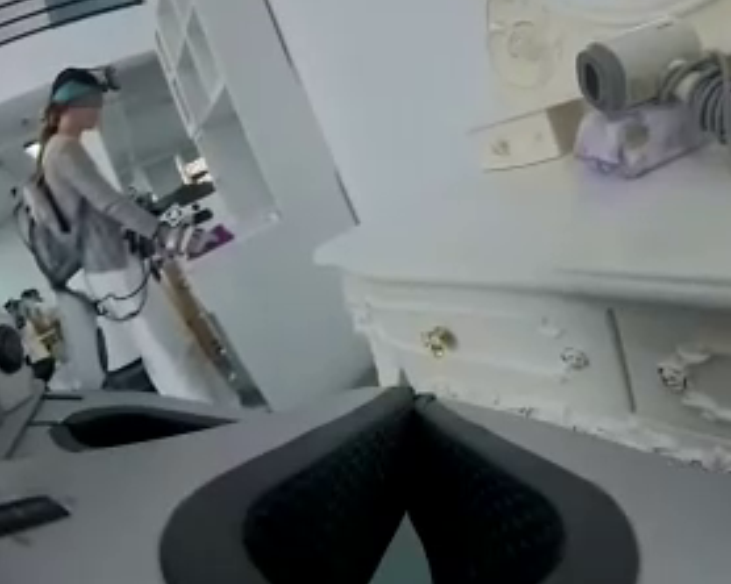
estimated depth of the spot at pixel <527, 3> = 48 centimeters
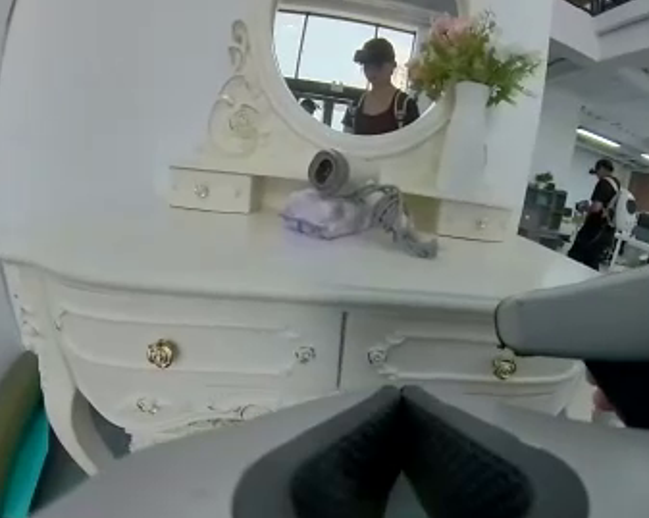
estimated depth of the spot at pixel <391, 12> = 54 centimeters
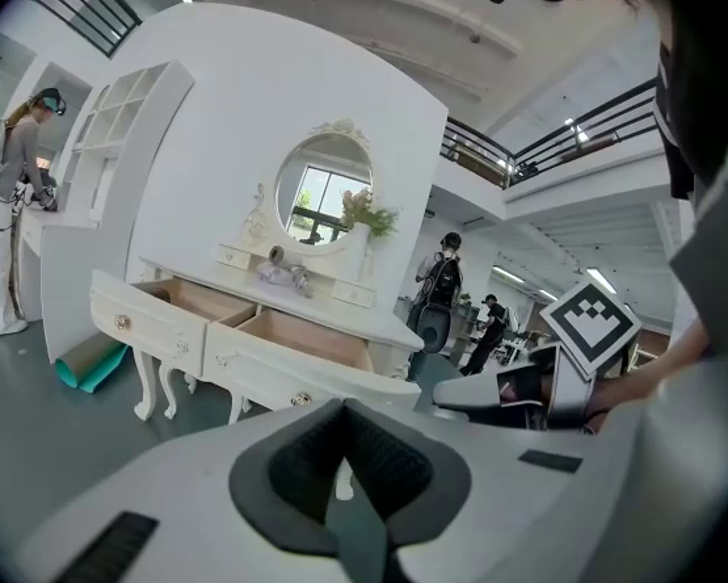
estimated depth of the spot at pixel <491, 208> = 269 centimeters
